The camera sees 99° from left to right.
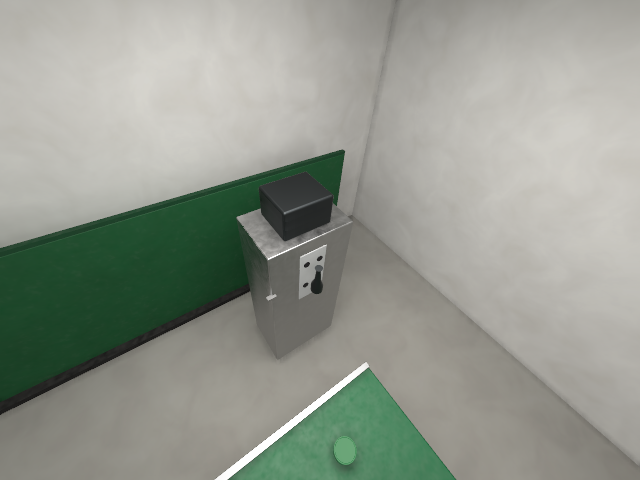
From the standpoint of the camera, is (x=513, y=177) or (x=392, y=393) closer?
(x=513, y=177)

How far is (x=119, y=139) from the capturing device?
1.779m

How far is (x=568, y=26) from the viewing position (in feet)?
5.130

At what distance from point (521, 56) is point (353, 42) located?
4.141ft

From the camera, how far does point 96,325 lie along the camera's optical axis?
2.152 metres

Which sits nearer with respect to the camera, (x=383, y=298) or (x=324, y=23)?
(x=324, y=23)

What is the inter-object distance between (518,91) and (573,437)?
2752 millimetres

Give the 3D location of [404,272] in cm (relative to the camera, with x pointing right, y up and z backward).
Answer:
(102.8, -39.6, -331.6)

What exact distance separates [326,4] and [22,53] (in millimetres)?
1843

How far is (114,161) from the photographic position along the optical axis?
1839mm

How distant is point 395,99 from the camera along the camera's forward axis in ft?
8.780

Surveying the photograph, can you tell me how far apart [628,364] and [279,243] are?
102.33 inches

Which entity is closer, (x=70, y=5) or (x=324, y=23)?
(x=70, y=5)

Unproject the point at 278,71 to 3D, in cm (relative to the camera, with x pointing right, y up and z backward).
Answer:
(-32.1, 130.3, -210.6)

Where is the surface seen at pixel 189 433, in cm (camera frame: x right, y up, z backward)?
(-98.8, -146.5, -206.3)

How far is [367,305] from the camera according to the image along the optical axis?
2955 mm

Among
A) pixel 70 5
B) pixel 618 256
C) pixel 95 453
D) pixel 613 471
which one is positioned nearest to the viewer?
pixel 70 5

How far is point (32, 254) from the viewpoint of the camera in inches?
62.33

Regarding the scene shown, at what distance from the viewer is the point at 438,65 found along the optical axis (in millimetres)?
2227

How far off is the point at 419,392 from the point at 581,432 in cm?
133.0

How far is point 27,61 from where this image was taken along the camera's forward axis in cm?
135.7

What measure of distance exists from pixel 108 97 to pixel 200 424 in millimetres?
2349

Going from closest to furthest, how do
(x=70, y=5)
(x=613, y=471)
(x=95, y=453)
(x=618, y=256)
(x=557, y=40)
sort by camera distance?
(x=70, y=5), (x=557, y=40), (x=618, y=256), (x=95, y=453), (x=613, y=471)
